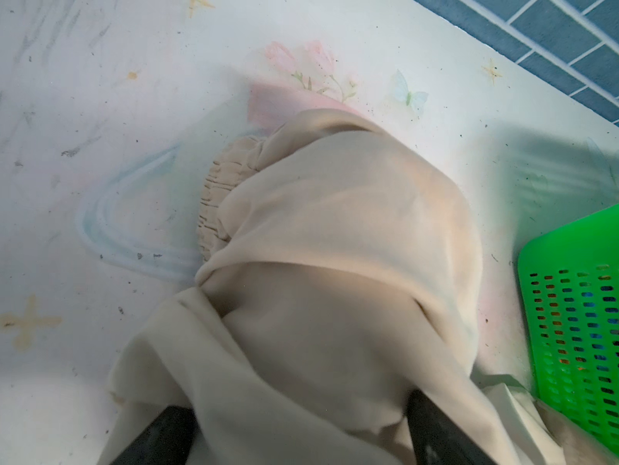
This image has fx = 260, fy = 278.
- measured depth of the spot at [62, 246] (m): 0.13
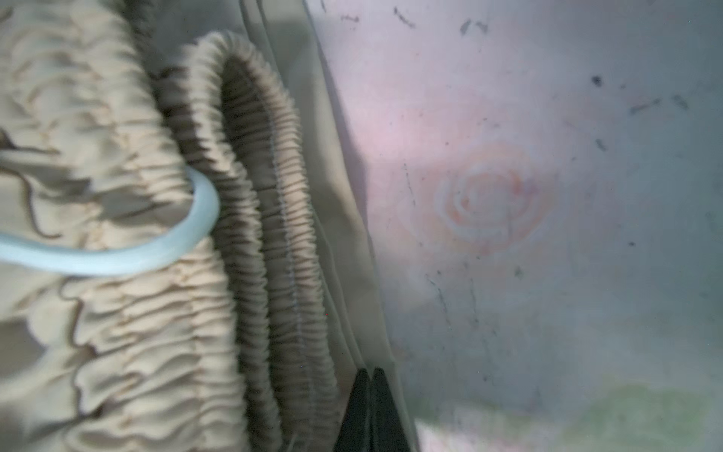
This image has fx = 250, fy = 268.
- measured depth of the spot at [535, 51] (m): 0.09
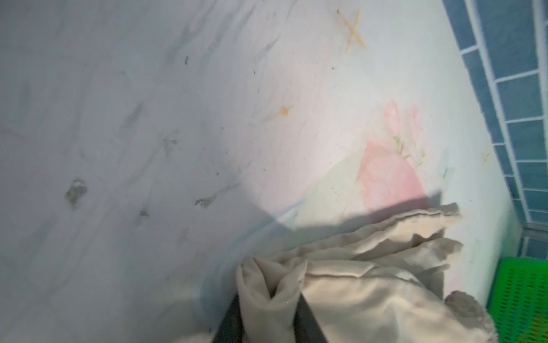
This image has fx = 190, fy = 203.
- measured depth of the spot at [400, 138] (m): 0.17
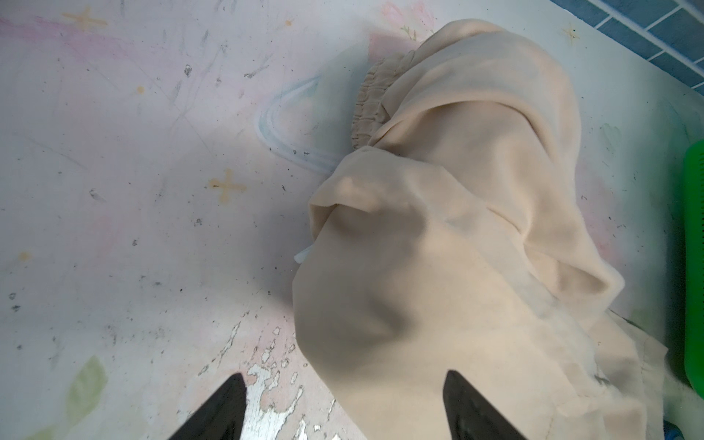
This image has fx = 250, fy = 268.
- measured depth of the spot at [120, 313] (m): 0.15
